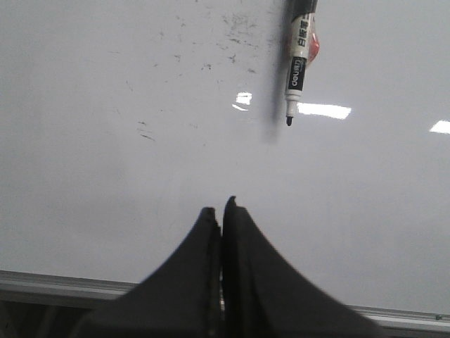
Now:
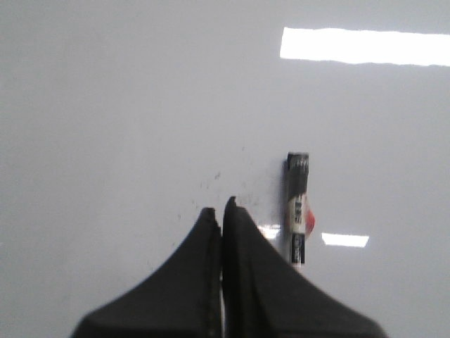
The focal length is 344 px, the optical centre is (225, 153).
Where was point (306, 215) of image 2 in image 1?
[311, 41]
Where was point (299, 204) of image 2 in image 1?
[305, 24]
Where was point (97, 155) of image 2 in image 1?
out of view
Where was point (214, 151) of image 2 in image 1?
out of view
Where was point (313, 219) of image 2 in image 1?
[317, 47]
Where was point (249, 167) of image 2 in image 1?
out of view
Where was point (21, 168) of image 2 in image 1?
out of view
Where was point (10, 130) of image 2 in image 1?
out of view
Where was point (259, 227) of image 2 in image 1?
[255, 52]
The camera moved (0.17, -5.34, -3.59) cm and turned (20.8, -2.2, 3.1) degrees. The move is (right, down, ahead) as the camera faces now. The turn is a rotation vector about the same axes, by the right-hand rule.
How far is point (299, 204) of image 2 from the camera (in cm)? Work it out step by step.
In image 1: (305, 24)
Lens distortion: small
With the camera's turn undone = (305, 24) rotated by (-20.8, 2.2, -3.1) degrees = (310, 150)
Disparity in y = 150 - 204 = -54 px
Pixels from centre = 150 - 153 = -3 px
Depth = (focal length * move down - pixels from centre * move ahead) / disparity = (344 * (-5.34) - (-3) * (-3.59)) / (-54) = (-1836.96 - 10.77) / (-54) = -1847.73 / (-54) = 34.2 cm
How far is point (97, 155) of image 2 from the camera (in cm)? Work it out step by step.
In image 1: out of view, so can't triangulate
Depth by eye ≈ 38.3 cm
